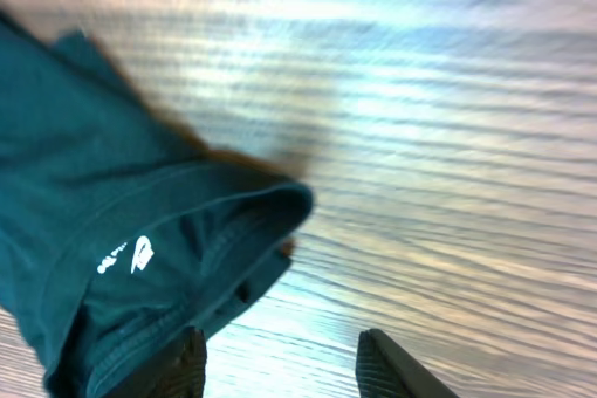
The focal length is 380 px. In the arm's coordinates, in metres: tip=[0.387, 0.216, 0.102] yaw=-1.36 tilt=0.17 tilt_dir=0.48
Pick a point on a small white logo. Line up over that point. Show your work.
Small white logo: pixel (144, 252)
Spot straight below the gripper: (289, 227)
Gap right in the image ≈ -0.078 m
Gap up in the image ≈ -0.018 m
Image right, in the arm's axes = (cos(yaw), sin(yaw)) = (cos(-1.36), sin(-1.36)) = (0.209, -0.978)
Image up, in the arm's axes = (-sin(yaw), cos(yaw)) = (0.978, 0.209)
Move = gap right × image right + gap up × image up = -0.078 × (0.209, -0.978) + (-0.018) × (0.978, 0.209) = (-0.034, 0.073) m
New position = tip + move = (0.387, 0.216) + (-0.034, 0.073) = (0.353, 0.289) m
Distance to move = √((-0.034)² + 0.073²) = 0.081 m
Lined up before the move (within 0.02 m)? 0.081 ≥ 0.02, so no
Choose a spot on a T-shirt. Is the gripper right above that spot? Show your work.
T-shirt: pixel (84, 222)
Spot straight below the gripper: (289, 227)
Gap right in the image ≈ -0.112 m
Gap up in the image ≈ -0.005 m
Image right, in the arm's axes = (cos(yaw), sin(yaw)) = (cos(-1.36), sin(-1.36)) = (0.209, -0.978)
Image up, in the arm's axes = (-sin(yaw), cos(yaw)) = (0.978, 0.209)
Move = gap right × image right + gap up × image up = -0.112 × (0.209, -0.978) + (-0.005) × (0.978, 0.209) = (-0.028, 0.108) m
New position = tip + move = (0.387, 0.216) + (-0.028, 0.108) = (0.359, 0.324) m
Distance to move = √((-0.028)² + 0.108²) = 0.112 m
Lined up (within 0.02 m)? 0.112 ≥ 0.02, so no
